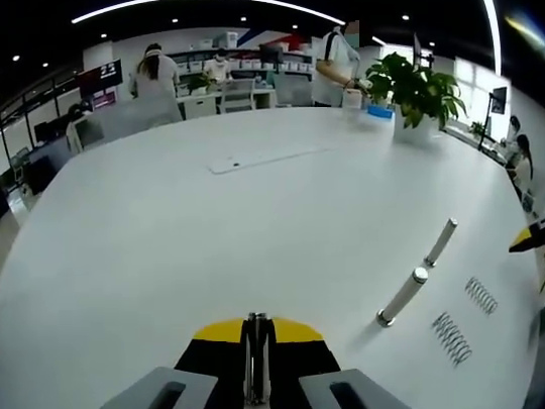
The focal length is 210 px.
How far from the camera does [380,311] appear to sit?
0.142m

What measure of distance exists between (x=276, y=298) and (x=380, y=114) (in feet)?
4.436

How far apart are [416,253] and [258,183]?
240 millimetres

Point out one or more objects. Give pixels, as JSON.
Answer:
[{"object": "thin metal pin", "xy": [258, 358]}]

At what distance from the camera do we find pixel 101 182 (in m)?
0.348

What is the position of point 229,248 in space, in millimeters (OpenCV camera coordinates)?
(-43, 44, 207)

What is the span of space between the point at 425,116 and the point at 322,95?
0.941 meters

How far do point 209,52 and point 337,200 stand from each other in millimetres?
5316

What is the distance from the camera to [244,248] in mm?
207

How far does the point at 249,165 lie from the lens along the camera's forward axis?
38.3 centimetres

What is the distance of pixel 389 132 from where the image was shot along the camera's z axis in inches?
29.00

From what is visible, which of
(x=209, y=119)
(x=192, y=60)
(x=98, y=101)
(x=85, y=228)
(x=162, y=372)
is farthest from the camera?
(x=192, y=60)

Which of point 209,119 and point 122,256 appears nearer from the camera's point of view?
point 122,256

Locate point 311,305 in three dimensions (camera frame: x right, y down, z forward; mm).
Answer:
(32, 80, 154)

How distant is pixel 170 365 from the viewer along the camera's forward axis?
0.104 metres

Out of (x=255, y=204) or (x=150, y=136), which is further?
(x=150, y=136)

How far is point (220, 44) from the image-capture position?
389.5cm

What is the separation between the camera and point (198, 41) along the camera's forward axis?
369.1 centimetres
